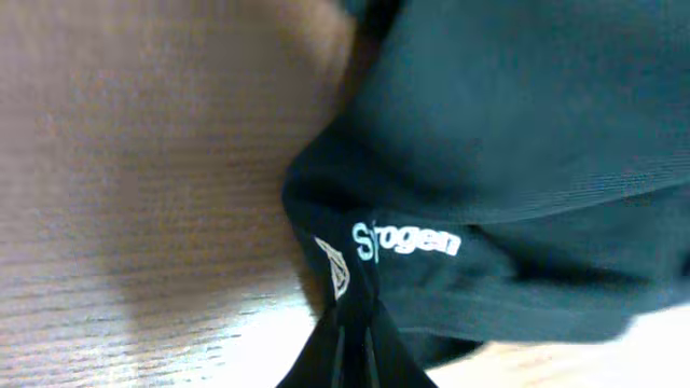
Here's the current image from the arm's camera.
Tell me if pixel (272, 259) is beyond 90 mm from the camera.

yes

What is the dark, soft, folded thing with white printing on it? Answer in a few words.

A piece of dark fabric

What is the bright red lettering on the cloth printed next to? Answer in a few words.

The lettering is white, not red

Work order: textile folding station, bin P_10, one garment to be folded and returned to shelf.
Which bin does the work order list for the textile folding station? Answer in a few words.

Bin P_10

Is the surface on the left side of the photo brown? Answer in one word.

Yes

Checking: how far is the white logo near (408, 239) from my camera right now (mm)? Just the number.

121

